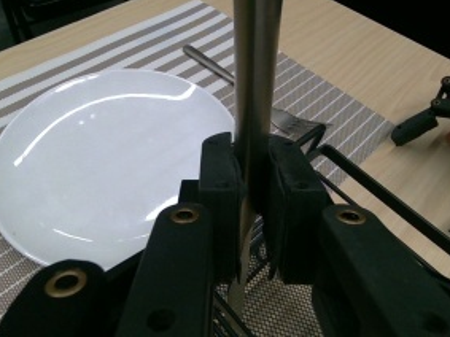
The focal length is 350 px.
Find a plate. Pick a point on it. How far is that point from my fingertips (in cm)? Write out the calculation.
Where the fingertips would meet: pixel (250, 166), depth ≈ 11.2 cm
Plate: pixel (96, 153), depth ≈ 28.9 cm
Forward = object depth − fingertip depth = 28.9 − 11.2 = 17.7 cm
Right of the fingertips ≈ -11.3 cm
Down from the fingertips ≈ 0.0 cm
Straight-line distance = √(forward² + right² + down²) = √(17.7² + (-11.3)² + 0.0²) = 21.0 cm
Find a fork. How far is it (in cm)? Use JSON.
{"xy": [293, 126], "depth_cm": 32.5}
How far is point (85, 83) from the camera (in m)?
0.321
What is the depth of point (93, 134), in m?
0.301
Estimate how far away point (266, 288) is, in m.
0.235
